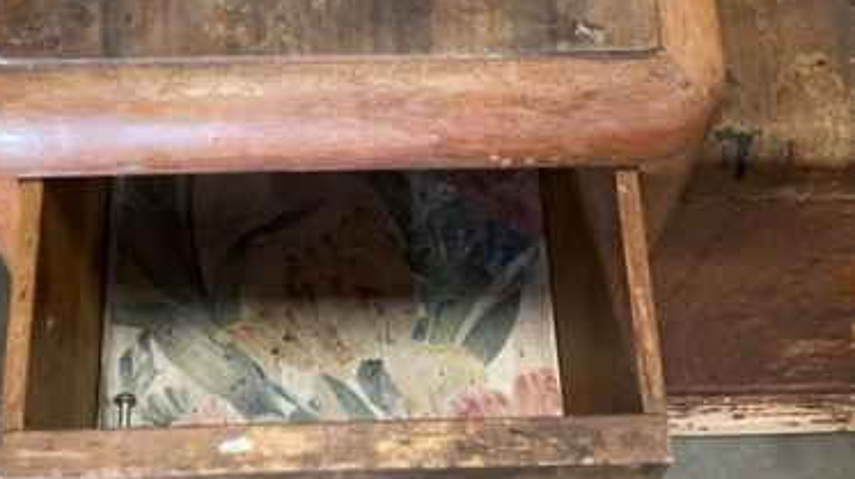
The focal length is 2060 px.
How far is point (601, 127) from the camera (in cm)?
91.1
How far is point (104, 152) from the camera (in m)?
0.91
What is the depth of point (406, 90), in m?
0.89
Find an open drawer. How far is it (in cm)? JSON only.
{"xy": [322, 454], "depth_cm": 89.6}
